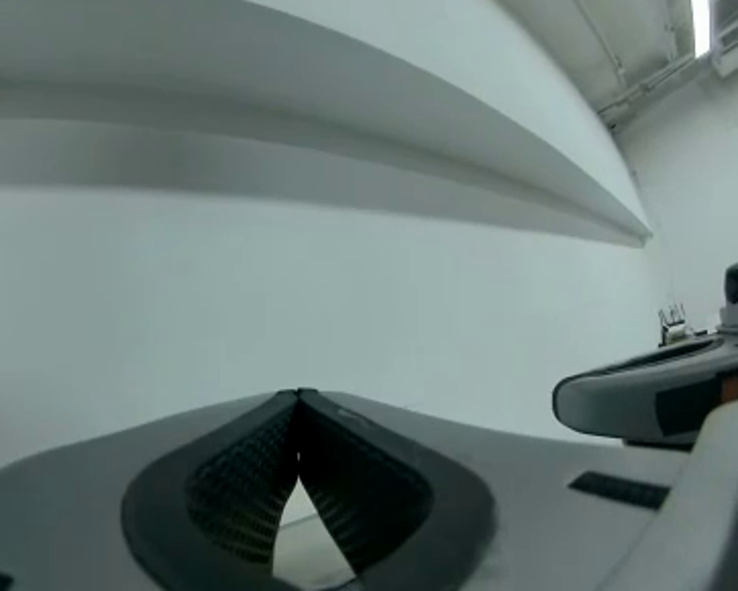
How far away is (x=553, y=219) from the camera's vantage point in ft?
3.27

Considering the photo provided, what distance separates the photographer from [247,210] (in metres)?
0.33

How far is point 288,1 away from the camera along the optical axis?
232 millimetres

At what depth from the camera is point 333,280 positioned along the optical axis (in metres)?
0.39

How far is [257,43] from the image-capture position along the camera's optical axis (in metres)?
0.25

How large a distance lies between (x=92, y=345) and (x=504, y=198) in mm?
870

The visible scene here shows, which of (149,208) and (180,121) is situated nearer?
(149,208)

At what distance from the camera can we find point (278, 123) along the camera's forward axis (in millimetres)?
377

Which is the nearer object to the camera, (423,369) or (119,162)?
(119,162)

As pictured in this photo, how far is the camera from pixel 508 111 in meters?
0.52

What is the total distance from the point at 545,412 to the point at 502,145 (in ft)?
1.94

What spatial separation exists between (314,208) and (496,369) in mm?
437

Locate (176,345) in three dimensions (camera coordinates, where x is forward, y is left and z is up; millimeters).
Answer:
(257, 179, -54)

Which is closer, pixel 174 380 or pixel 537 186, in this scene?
pixel 174 380

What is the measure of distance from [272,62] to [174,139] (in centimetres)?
15.2

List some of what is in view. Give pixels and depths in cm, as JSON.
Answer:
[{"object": "ledge", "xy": [247, 76], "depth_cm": 29.6}]

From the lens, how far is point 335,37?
0.28m

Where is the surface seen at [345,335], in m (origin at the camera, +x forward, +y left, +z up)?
(0.383, 0.028, -0.049)
